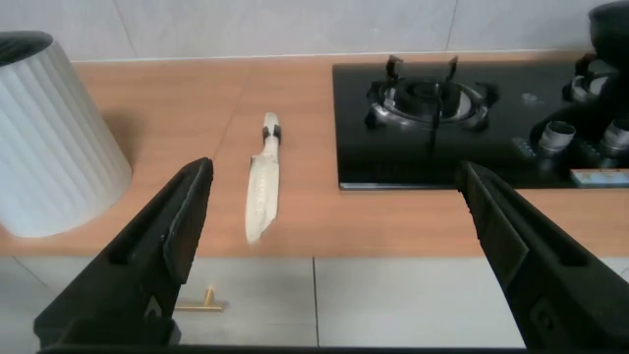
Input: Suppose the left side of the image were blacked out. Would the gold handle be hidden?
A: no
B: yes
Output: B: yes
Input: After spinning the image a full circle, would the gold handle lie right or left of centre?
A: right
B: left
Output: B: left
